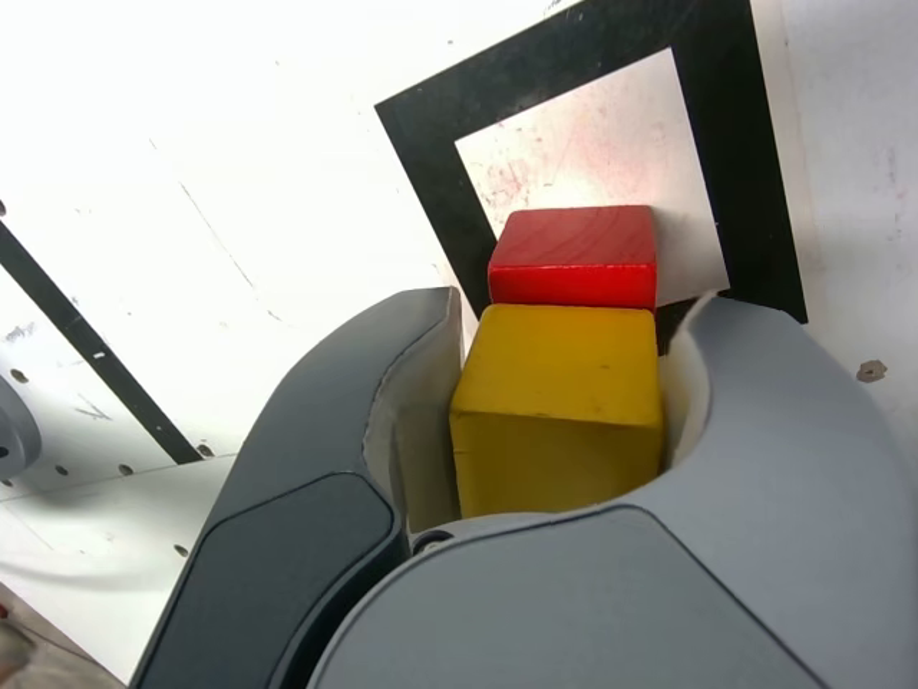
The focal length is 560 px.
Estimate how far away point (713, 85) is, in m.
0.139
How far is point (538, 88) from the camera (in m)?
0.149
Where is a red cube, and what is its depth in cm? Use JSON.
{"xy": [575, 254], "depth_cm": 13.7}
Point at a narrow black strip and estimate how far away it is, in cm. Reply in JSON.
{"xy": [71, 330], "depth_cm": 25.1}
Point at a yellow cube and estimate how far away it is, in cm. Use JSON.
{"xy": [560, 409], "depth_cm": 10.5}
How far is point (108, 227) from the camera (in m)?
0.212
